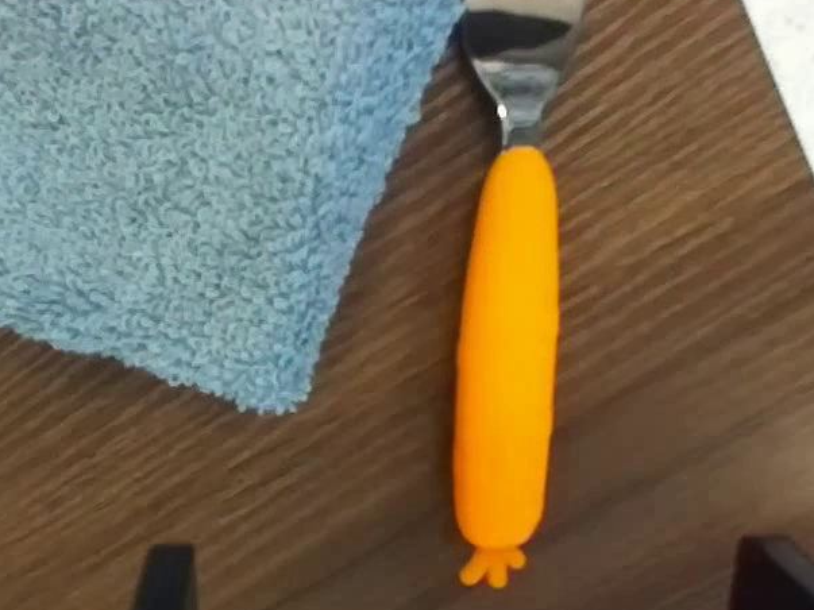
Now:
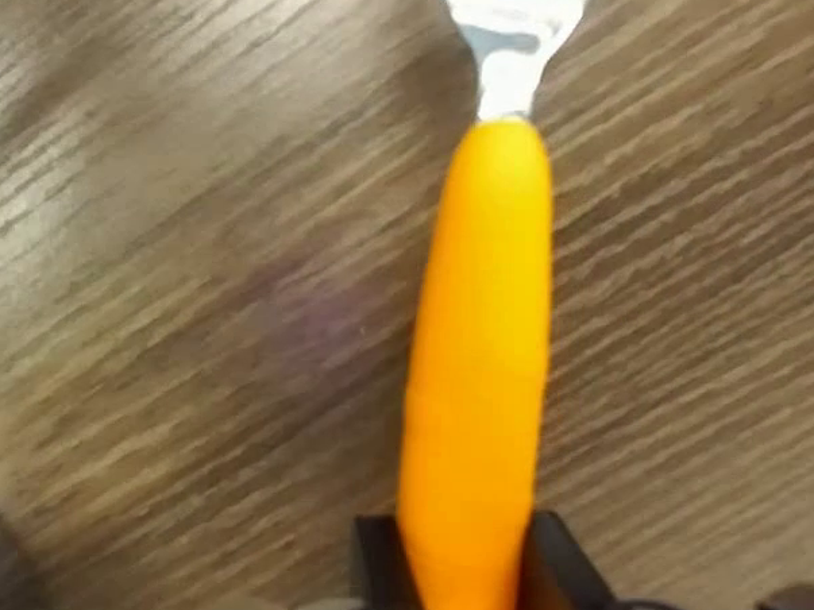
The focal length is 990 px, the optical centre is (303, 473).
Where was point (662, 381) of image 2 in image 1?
out of view
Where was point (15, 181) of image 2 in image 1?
out of view
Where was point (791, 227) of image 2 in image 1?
out of view
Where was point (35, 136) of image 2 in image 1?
out of view
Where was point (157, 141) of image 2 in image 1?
out of view
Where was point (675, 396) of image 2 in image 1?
out of view
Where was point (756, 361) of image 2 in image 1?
out of view
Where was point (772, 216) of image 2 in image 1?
out of view
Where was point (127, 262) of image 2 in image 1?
out of view
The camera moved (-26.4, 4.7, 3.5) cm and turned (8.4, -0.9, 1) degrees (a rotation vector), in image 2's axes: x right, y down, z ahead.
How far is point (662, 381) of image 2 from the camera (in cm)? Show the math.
Match in image 1: out of view, so can't triangulate
Depth ≈ 19.3 cm
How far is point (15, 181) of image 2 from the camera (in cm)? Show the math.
Match in image 1: out of view, so can't triangulate
Depth ≈ 18.1 cm
